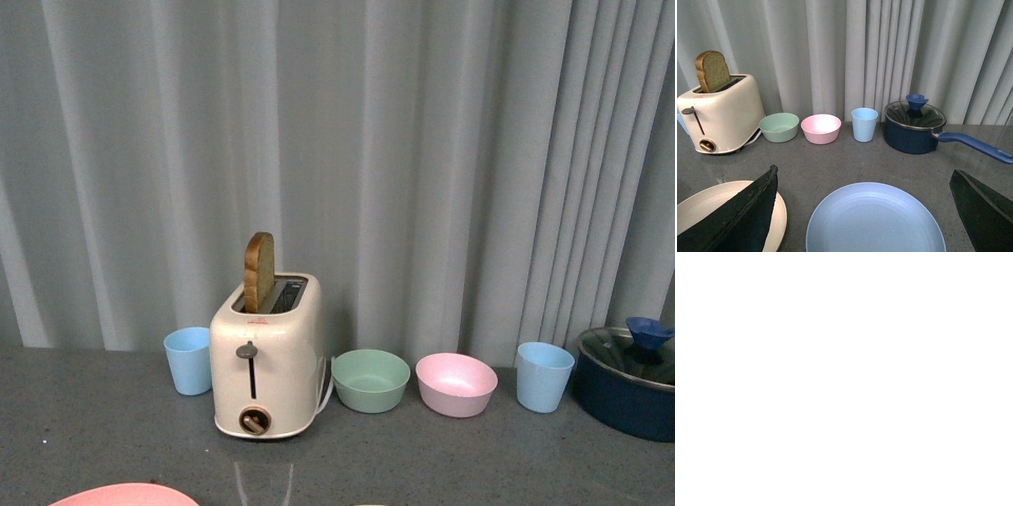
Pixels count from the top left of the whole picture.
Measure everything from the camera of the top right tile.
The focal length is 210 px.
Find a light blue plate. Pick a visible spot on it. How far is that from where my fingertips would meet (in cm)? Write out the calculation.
Where the fingertips would meet: at (861, 175), depth ~ 10.0 cm
Light blue plate: at (876, 221), depth ~ 38.2 cm
Ahead = object depth - fingertip depth = 38.2 - 10.0 = 28.2 cm
Right of the fingertips ~ 4.9 cm
Down from the fingertips ~ 14.8 cm
Total distance = sqrt(ahead**2 + right**2 + down**2) = sqrt(28.2**2 + 4.9**2 + 14.8**2) = 32.2 cm
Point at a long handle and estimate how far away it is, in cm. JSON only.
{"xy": [973, 145], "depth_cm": 45.1}
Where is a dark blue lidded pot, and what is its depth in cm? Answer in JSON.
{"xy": [914, 126], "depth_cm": 52.0}
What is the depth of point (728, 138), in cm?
52.0
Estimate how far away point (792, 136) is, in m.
0.613
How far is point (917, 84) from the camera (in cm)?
66.9
